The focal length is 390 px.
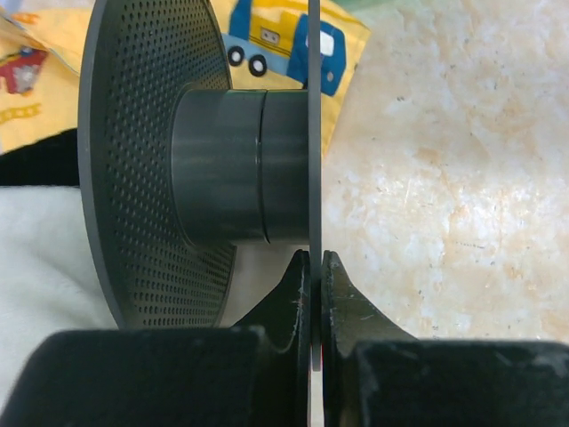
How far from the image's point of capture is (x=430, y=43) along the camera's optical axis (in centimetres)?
33.6

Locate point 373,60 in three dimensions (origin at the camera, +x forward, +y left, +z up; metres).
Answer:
(0.342, -0.081, 0.138)

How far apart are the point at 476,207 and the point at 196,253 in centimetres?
22.7

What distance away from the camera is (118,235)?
13.5cm

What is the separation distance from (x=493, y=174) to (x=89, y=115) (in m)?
0.291

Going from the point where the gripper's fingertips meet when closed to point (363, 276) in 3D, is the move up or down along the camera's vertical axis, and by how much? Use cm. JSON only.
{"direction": "down", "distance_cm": 3.0}

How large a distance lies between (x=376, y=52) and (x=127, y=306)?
0.305 m

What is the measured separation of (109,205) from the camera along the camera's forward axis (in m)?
0.130

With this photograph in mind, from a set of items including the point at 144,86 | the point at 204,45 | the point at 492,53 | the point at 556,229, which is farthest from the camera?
the point at 492,53

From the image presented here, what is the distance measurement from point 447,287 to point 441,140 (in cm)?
12.3

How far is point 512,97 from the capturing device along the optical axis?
311 millimetres

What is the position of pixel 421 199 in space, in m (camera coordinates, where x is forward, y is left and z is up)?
(0.305, -0.112, 0.011)

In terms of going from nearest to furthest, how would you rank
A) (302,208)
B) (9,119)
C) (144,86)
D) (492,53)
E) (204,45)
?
1. (144,86)
2. (302,208)
3. (204,45)
4. (492,53)
5. (9,119)

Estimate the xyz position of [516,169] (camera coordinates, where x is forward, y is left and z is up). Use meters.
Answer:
(0.297, -0.189, 0.036)

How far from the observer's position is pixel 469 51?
0.328 meters

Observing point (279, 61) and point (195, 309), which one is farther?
point (279, 61)

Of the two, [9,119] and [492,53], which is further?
[9,119]

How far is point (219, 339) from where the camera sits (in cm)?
3.4

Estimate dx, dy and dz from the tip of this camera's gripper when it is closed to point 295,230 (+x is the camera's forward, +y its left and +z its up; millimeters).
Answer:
(25, 8, 12)

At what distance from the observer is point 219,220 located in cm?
16.9

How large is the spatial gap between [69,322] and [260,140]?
118 mm

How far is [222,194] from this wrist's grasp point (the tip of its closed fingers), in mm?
50

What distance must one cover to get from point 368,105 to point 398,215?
4.03 inches

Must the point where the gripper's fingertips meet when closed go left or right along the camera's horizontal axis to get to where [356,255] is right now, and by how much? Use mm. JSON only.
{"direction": "right", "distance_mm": 45}

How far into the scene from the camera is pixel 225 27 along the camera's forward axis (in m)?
0.325

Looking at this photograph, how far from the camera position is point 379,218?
30.7 cm

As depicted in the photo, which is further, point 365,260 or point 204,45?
point 365,260
